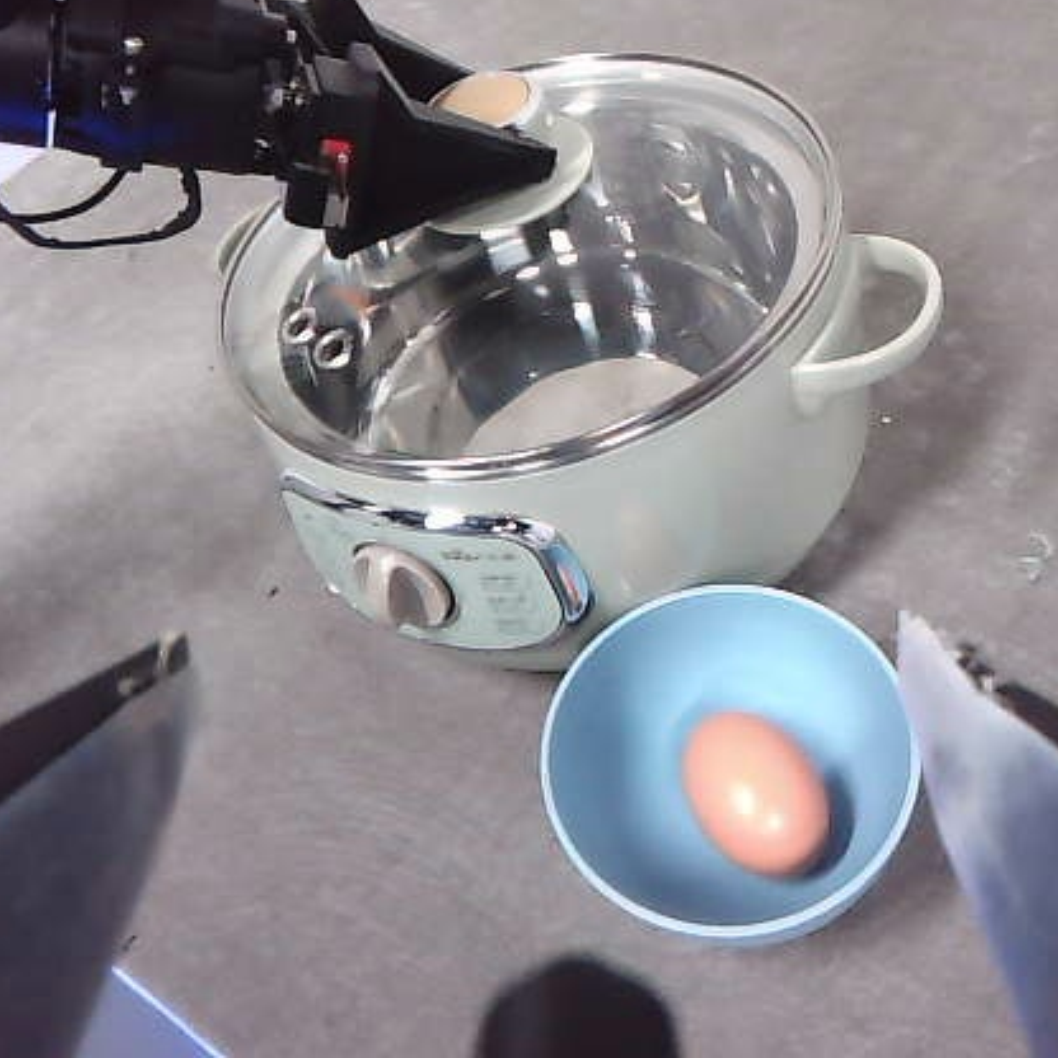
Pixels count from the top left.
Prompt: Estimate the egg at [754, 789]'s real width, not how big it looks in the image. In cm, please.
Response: roughly 5.5 centimeters

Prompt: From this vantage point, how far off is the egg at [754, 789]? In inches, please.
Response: roughly 14.5 inches

